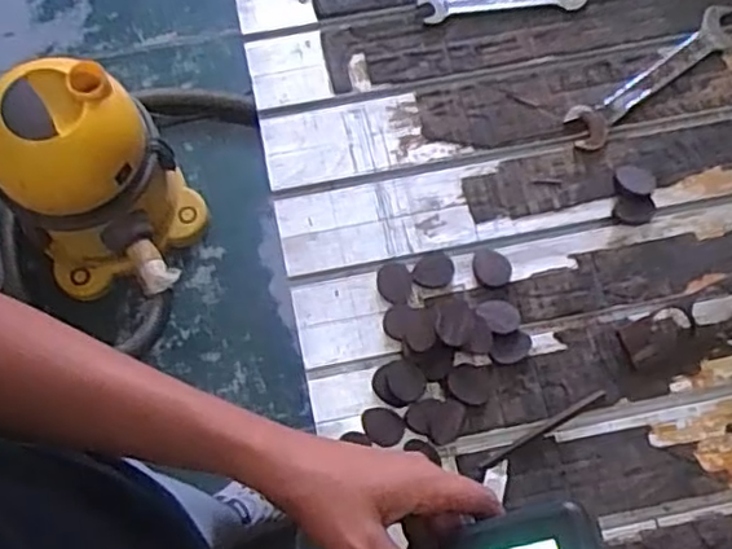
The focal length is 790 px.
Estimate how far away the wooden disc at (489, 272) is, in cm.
81.4
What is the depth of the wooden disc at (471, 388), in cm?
77.6
